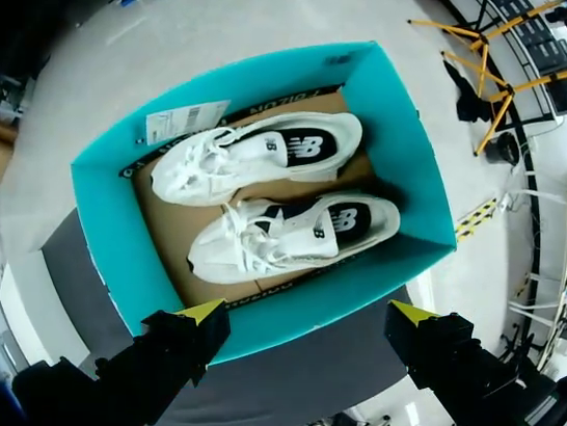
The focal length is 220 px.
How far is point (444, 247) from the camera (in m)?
0.241
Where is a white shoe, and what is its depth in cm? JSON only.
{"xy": [297, 147], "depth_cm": 28.9}
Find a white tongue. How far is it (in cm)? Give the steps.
Pixel: (305, 240)
Endpoints: (282, 233), (334, 233)
Apparent span = 334 - 282 = 52 px
True span ≈ 5.9 cm
Depth = focal length × true span / apparent span = 220 × 5.9 / 52 = 25.0 cm
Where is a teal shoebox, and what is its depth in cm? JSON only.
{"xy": [235, 90], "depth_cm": 21.7}
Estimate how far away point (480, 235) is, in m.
1.411
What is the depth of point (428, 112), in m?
1.213
